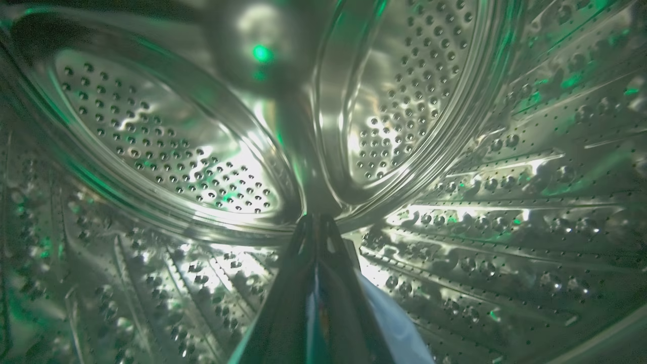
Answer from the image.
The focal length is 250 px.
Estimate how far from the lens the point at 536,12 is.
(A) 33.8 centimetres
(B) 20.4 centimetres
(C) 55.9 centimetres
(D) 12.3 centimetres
(B) 20.4 centimetres
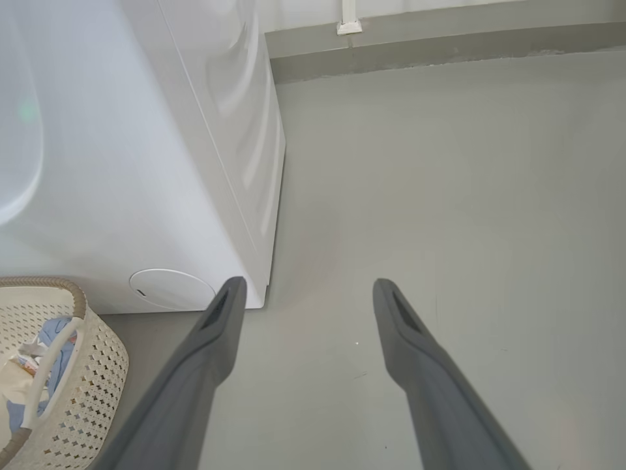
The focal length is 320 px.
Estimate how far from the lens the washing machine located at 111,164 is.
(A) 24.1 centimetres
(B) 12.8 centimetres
(A) 24.1 centimetres
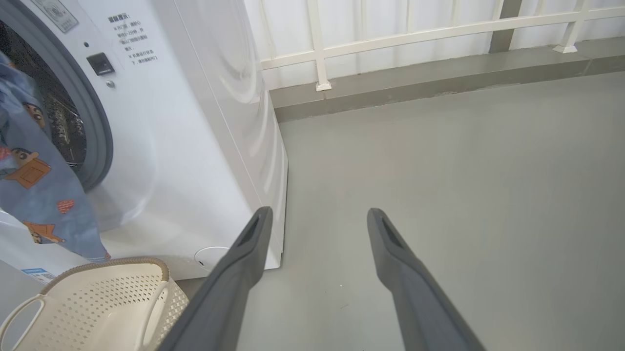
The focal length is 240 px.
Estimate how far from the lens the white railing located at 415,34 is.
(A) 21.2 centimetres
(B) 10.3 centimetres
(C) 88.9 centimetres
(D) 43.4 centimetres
(C) 88.9 centimetres
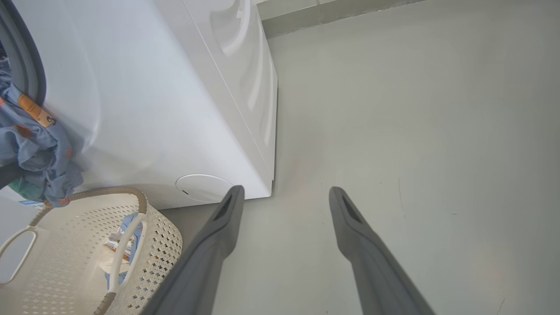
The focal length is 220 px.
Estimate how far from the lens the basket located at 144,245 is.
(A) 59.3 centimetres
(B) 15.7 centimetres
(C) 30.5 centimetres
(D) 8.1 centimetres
(C) 30.5 centimetres
